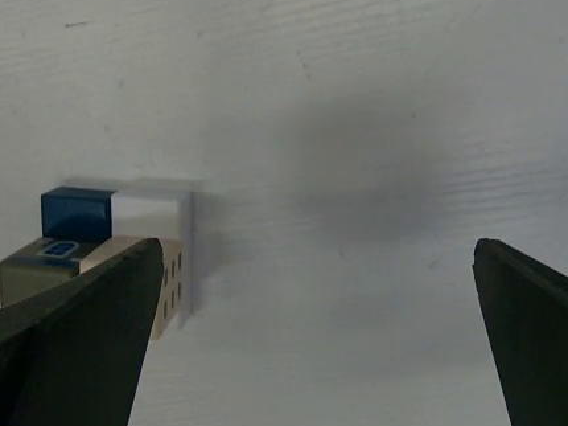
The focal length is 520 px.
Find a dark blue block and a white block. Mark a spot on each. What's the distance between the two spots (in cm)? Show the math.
Dark blue block: at (75, 213), depth: about 21.2 cm
White block: at (159, 213), depth: about 21.0 cm
Offset in the image plane: about 3.5 cm
Depth offset = 21.2 - 21.0 = 0.2 cm
Straight-line distance = sqrt(offset in the image plane^2 + depth offset^2) = sqrt(3.5^2 + 0.2^2) = 3.5 cm
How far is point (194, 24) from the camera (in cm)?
20.4
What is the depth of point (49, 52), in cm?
21.1
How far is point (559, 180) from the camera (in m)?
0.21
